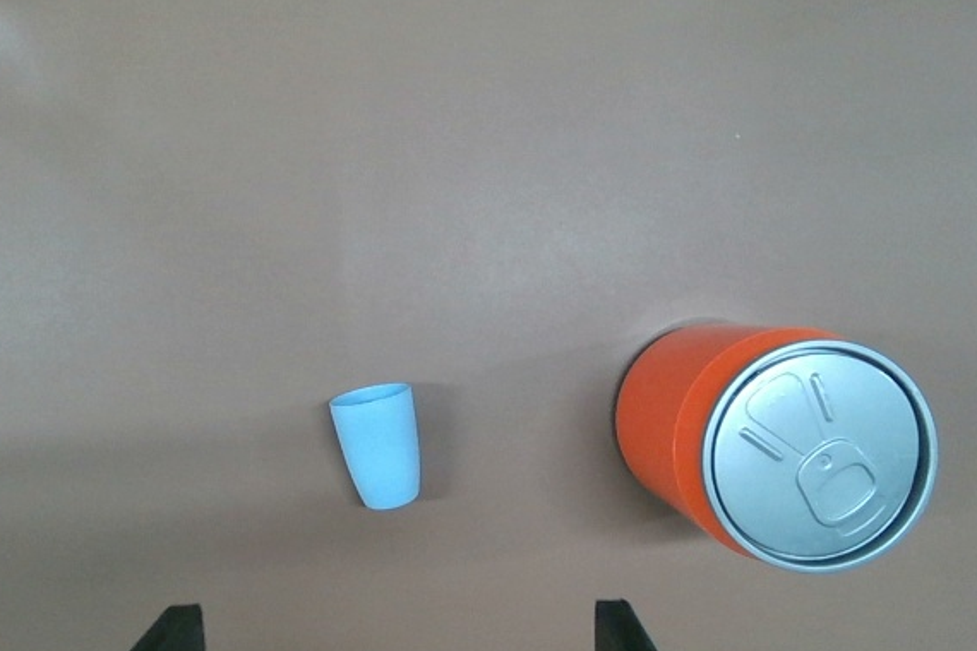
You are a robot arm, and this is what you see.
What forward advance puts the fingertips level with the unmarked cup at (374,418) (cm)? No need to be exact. 44
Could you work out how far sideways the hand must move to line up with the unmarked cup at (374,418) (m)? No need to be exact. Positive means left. 0.05
